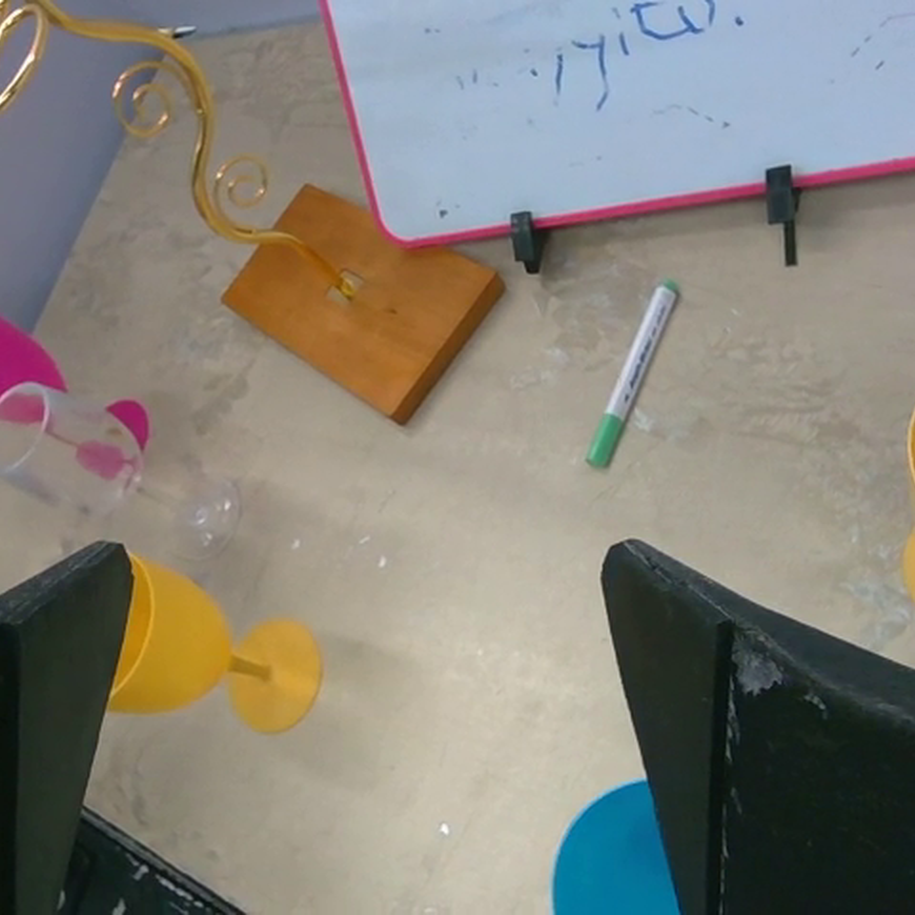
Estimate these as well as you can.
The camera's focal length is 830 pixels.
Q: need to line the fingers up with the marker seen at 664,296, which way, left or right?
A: right
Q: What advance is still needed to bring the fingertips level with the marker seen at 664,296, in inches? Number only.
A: 12.3
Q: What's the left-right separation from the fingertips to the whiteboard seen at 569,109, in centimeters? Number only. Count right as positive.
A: 11.8
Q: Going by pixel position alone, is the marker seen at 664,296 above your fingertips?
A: yes
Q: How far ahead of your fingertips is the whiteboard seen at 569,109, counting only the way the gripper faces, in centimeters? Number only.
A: 39.5
